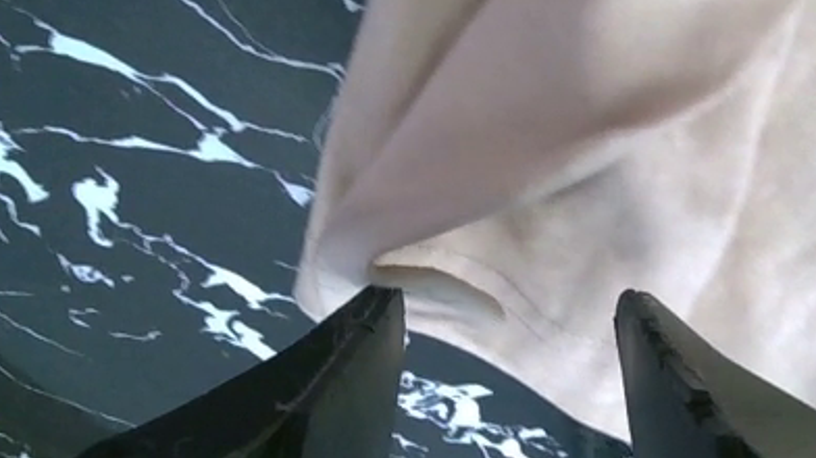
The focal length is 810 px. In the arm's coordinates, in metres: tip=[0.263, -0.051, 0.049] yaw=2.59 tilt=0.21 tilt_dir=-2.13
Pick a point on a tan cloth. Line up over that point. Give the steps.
Tan cloth: pixel (775, 17)
Going straight down, the gripper lands at: (512, 245)
Error right in the image ~ 0.042 m
Error up in the image ~ 0.050 m
Image right, in the arm's axes = (cos(yaw), sin(yaw)) = (cos(2.59), sin(2.59)) = (-0.852, 0.524)
Image up, in the arm's axes = (-sin(yaw), cos(yaw)) = (-0.524, -0.852)
Move = error right * image right + error up * image up = 0.042 * (-0.852, 0.524) + 0.050 * (-0.524, -0.852) = (-0.062, -0.021) m
Goal = tip + move = (0.263, -0.051) + (-0.062, -0.021) = (0.201, -0.072) m
Distance to move = sqrt((-0.062)**2 + (-0.021)**2) = 0.065 m
Already lined up (within 0.02 m)? 0.065 >= 0.02, so no
